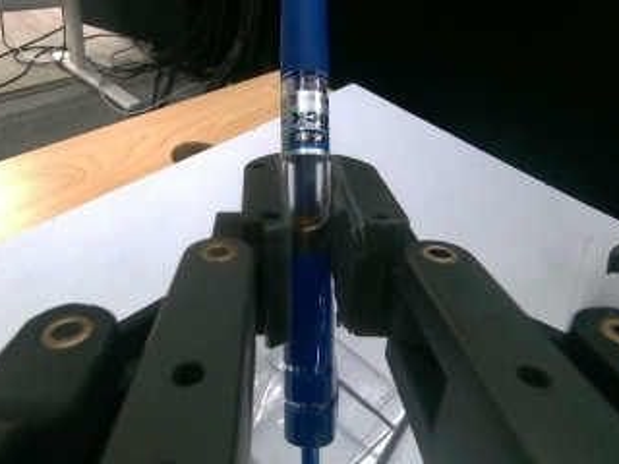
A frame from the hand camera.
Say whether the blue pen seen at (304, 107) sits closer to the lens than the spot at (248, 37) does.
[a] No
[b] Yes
b
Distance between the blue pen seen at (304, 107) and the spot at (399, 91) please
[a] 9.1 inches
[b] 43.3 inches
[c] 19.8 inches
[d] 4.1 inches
b
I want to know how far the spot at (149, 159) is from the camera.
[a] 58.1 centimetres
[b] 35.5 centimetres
b
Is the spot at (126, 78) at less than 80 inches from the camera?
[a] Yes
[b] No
a
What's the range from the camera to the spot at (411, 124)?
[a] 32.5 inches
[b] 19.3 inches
b
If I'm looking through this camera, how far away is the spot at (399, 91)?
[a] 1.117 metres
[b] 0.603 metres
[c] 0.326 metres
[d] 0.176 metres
a
